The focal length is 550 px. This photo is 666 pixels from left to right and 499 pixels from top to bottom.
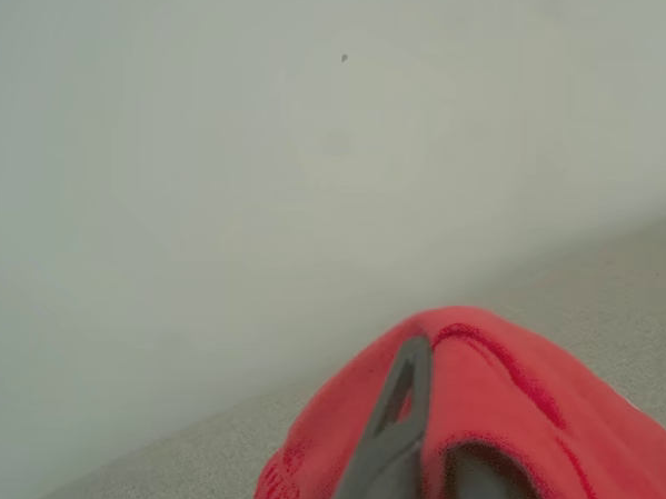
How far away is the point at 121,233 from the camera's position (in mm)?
454

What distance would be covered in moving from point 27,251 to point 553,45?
521 millimetres

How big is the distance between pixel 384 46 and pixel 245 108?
136 mm

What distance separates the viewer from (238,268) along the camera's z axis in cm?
50.8

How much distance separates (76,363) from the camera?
0.47 meters

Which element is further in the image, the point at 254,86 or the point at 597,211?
the point at 597,211

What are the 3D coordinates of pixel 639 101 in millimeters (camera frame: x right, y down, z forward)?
(397, -197, 658)

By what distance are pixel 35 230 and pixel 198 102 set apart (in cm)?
14.4

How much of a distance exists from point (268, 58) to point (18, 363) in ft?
0.98

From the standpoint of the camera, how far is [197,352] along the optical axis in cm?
51.5

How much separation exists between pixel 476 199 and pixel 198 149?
29.5cm

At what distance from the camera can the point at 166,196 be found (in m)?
0.46

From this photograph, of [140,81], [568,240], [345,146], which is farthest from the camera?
[568,240]

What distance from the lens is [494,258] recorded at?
0.63 metres

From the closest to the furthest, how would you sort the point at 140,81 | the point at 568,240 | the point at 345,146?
the point at 140,81 → the point at 345,146 → the point at 568,240

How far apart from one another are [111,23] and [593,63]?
0.49 m

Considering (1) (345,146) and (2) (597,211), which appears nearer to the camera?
(1) (345,146)

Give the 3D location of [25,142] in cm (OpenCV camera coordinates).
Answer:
(-19.5, -6.8, 40.3)

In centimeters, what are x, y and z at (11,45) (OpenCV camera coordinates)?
(-19.0, -12.2, 37.8)

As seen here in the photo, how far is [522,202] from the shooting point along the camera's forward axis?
2.044 feet

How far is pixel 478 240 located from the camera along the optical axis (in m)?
0.61

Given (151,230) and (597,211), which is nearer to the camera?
(151,230)

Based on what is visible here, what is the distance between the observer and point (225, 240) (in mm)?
494
